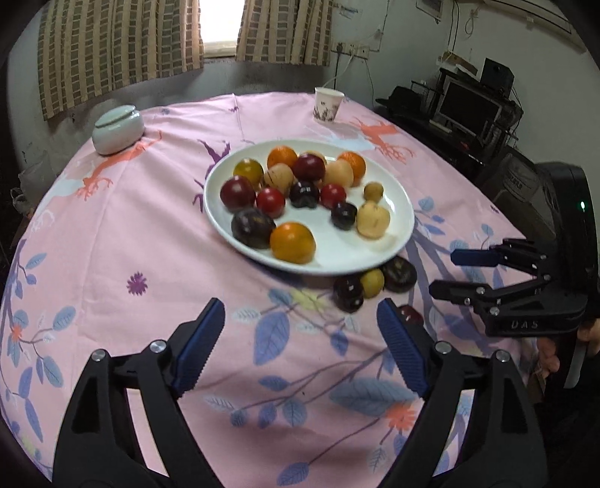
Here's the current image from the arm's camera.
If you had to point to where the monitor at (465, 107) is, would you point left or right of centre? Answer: Right
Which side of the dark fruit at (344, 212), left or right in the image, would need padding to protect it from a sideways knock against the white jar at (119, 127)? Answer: Left
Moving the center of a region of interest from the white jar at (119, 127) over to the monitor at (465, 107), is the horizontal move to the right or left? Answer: Right
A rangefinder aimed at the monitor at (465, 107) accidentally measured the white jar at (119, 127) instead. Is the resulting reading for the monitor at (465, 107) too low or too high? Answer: Too low
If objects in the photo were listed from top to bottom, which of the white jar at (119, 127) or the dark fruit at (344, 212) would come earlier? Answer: The white jar
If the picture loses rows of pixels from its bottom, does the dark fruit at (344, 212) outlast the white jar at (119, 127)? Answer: No
